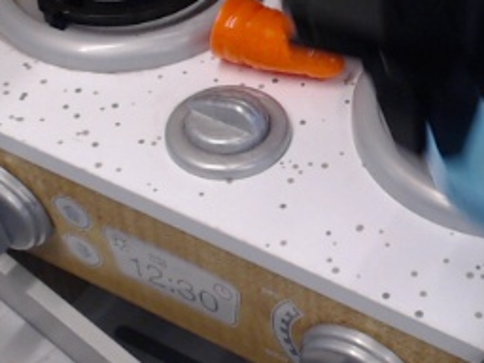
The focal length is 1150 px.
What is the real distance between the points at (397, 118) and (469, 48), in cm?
4.7
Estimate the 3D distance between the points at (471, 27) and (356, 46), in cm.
5.0
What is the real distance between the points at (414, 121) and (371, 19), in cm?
4.5
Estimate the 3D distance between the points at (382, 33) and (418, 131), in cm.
5.4
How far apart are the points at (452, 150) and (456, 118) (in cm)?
2.1
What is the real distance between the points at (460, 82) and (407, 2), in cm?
3.9
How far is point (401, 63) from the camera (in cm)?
36.4
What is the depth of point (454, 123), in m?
0.373
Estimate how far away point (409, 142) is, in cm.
39.3
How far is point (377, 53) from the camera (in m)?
0.366
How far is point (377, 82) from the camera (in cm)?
36.7
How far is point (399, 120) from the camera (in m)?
0.381
